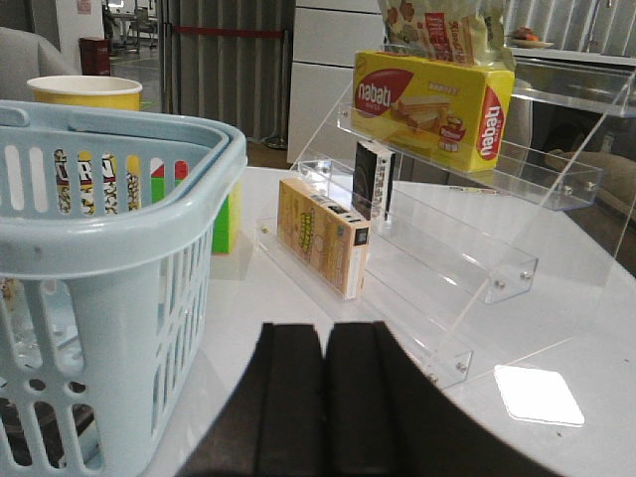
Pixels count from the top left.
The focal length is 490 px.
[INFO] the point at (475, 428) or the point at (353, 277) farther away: the point at (353, 277)
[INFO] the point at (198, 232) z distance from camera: 229 mm
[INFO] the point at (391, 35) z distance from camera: 568 mm
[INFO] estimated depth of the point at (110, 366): 241 mm
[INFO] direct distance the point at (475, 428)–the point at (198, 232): 176 mm
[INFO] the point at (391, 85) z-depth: 523 mm
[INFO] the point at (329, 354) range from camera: 102 mm
